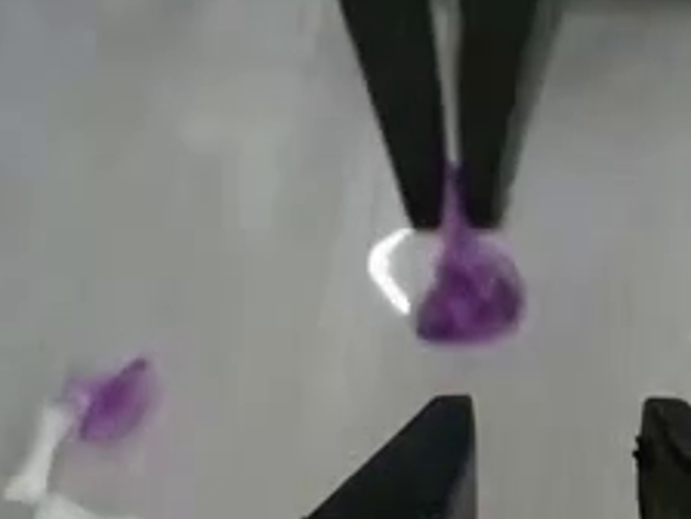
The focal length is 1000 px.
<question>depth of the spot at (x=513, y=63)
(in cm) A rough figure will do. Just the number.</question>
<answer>12</answer>
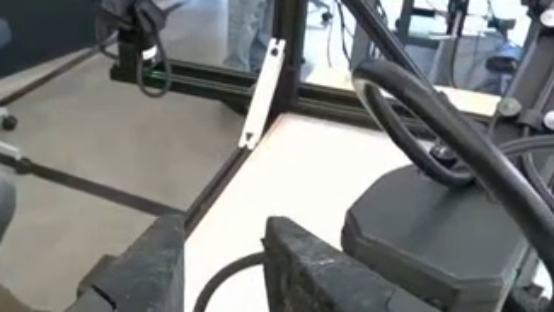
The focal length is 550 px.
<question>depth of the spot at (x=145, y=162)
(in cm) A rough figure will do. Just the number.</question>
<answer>222</answer>
